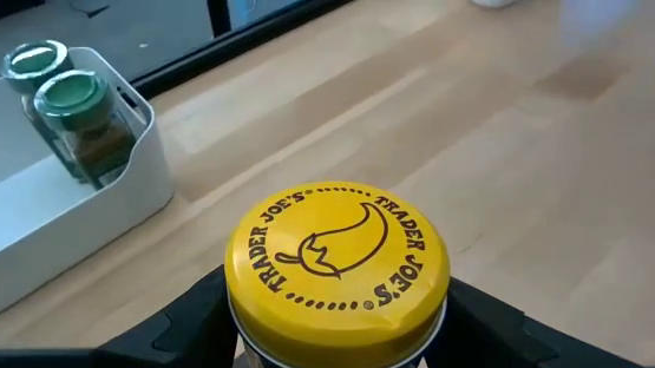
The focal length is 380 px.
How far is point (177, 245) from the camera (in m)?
0.303
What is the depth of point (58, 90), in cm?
23.9
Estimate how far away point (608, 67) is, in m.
0.411
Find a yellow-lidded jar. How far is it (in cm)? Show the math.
Location: (336, 265)
Opposite edges: (229, 303), (446, 303)
Size in pixels = 446 - 229 = 217 px
Physical size ≈ 4.4 cm
Distance = focal length × physical size / size in pixels = 380 × 4.4 / 217 = 7.7 cm
